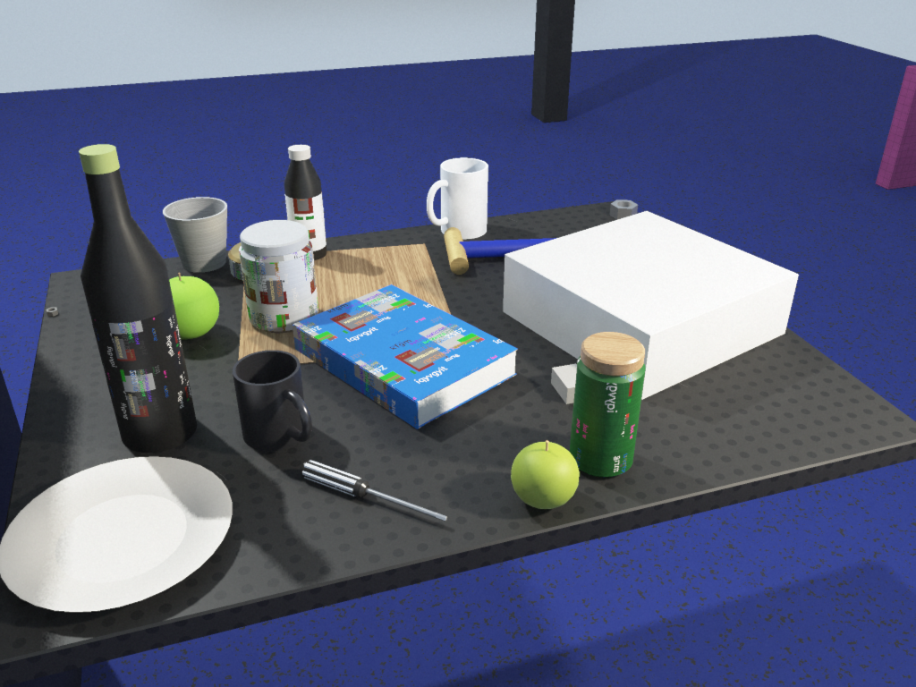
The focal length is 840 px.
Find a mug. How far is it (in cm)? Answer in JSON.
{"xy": [271, 401], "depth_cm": 82.2}
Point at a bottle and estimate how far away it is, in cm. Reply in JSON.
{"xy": [133, 317], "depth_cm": 77.3}
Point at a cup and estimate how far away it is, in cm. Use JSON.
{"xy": [199, 234], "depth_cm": 116.9}
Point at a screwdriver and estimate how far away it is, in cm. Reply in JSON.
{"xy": [353, 485], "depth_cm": 78.5}
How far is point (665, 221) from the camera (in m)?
1.16
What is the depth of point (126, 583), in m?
0.69
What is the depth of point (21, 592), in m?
0.67
